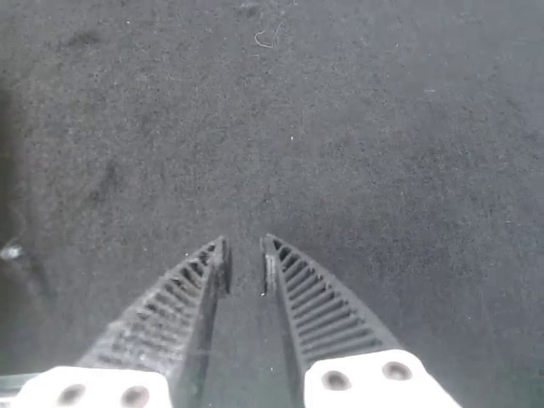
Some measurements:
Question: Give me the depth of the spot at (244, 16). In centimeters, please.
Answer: 21.2

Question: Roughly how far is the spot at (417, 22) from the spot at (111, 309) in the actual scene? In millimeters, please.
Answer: 218

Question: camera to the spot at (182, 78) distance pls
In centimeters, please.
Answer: 19.8

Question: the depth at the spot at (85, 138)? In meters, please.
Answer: 0.185

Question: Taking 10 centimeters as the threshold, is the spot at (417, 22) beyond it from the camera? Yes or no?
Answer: Yes

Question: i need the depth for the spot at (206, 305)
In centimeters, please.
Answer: 10.4

